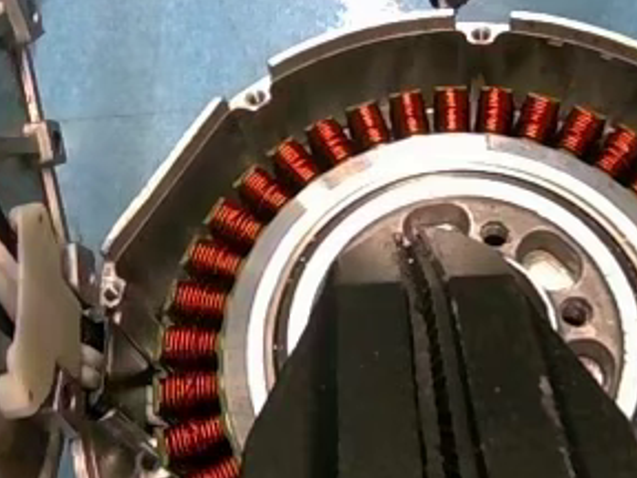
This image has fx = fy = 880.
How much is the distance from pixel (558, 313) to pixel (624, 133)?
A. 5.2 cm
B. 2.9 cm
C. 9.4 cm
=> B. 2.9 cm
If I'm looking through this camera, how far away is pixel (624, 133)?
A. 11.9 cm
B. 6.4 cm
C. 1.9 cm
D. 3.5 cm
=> A. 11.9 cm
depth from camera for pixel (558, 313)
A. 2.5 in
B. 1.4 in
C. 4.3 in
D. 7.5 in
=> C. 4.3 in
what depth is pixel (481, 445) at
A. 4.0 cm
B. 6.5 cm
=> B. 6.5 cm
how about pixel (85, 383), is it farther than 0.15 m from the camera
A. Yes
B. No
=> B. No
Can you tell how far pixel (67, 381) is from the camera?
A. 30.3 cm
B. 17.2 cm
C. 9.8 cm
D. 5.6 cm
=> C. 9.8 cm
